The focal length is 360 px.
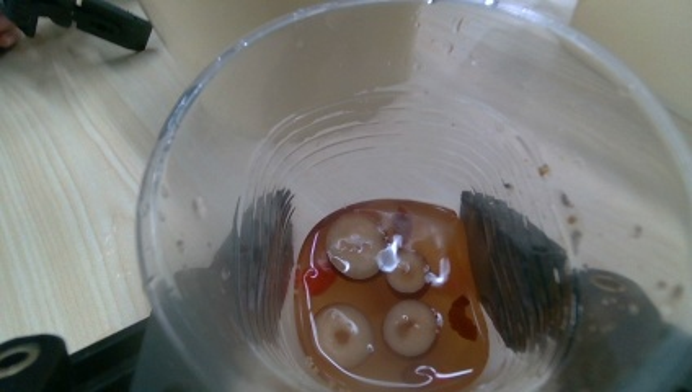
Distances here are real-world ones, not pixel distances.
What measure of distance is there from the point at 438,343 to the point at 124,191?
0.537ft

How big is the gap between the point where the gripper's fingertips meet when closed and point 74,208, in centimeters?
15.7

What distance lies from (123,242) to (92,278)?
0.73 inches

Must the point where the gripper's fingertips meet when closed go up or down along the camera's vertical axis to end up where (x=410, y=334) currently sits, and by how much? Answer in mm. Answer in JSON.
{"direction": "down", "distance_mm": 33}

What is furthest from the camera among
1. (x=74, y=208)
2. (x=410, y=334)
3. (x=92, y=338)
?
(x=74, y=208)

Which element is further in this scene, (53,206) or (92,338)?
(53,206)

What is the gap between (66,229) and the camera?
168 mm

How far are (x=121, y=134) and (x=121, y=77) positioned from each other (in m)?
0.057

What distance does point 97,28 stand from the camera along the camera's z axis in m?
0.225

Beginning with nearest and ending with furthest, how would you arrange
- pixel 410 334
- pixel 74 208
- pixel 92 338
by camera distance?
pixel 410 334
pixel 92 338
pixel 74 208

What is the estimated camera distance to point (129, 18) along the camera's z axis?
0.226m

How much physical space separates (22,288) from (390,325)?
0.527 ft

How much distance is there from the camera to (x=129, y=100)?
0.219 m

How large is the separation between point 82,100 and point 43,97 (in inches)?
1.19

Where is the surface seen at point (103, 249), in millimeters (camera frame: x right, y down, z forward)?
(-110, 24, 160)

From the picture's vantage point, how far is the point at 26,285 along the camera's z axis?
153 mm

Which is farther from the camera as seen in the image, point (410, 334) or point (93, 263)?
point (93, 263)

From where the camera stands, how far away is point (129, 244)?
160 mm

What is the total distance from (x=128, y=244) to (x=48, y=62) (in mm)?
188

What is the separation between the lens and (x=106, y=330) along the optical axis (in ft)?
0.453

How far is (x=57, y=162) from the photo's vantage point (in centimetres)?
19.4

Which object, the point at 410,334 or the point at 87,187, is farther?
the point at 87,187

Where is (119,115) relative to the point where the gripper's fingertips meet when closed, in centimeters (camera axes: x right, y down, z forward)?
(-14.5, -5.5, 10.0)

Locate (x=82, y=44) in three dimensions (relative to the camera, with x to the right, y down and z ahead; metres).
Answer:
(-0.196, -0.112, 0.262)

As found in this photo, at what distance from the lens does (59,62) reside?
0.824 feet

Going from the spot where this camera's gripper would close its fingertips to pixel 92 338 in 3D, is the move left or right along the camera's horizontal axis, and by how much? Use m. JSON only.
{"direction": "left", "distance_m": 0.107}

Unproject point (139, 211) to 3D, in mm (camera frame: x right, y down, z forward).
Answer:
(-95, 7, 163)
